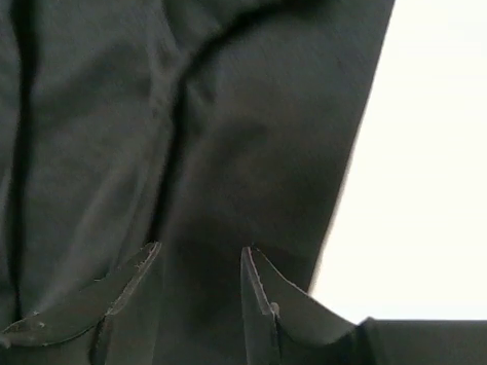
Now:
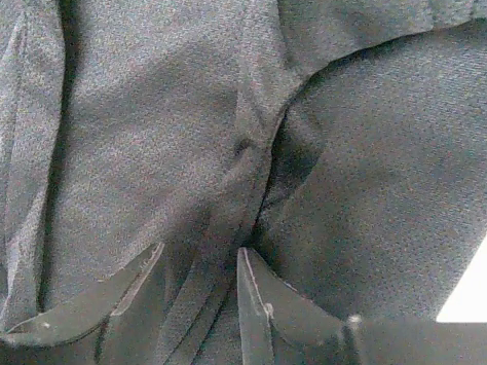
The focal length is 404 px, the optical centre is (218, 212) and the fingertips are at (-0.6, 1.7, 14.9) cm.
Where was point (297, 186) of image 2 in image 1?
[199, 149]
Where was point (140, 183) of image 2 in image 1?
[88, 162]
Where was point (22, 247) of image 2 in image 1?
out of view
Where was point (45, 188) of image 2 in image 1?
[13, 172]
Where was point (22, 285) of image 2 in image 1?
out of view
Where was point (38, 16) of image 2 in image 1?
out of view
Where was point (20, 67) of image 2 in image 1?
out of view
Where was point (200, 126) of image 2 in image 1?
[129, 111]
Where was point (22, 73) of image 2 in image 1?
out of view
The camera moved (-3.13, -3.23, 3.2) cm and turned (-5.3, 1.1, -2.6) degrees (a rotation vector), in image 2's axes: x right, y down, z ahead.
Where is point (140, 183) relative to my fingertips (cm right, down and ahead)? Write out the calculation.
Match in image 1: (88, 162)
Lens distortion: small
Without the rotation = (88, 162) rotated by (5.3, -1.1, 2.6) degrees = (80, 117)
Disparity in y = 117 - 183 = -66 px
Pixels from centre = 117 - 212 = -95 px
Depth = (focal length * move down - pixels from centre * move ahead) / disparity = (404 * (-3.23) - (-95) * 3.2) / (-66) = (-1304.92 - (-304)) / (-66) = -1000.92 / (-66) = 15.2 cm
Right of the camera = (x - centre x) * depth / focal length = (140 - 218) * 15.2 / 404 = -2.9 cm
Down from the camera = (y - centre y) * depth / focal length = (183 - 212) * 15.2 / 404 = -1.1 cm
Offset = (right, down, depth) - fingertips = (-2.9, -1.1, 15.2) - (-0.6, 1.7, 14.9) = (-2.3, -2.8, 0.3) cm
Between the fingers? no
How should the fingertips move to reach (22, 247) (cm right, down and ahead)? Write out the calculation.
Match in image 1: out of view, so can't triangulate
Estimated depth ~ 16.0 cm
Right of the camera = (x - centre x) * depth / focal length = (22 - 218) * 16.0 / 404 = -7.8 cm
Down from the camera = (y - centre y) * depth / focal length = (247 - 212) * 16.0 / 404 = 1.4 cm
Offset = (right, down, depth) - fingertips = (-7.8, 1.4, 16.0) - (-0.6, 1.7, 14.9) = (-7.2, -0.3, 1.1) cm
Between the fingers? no
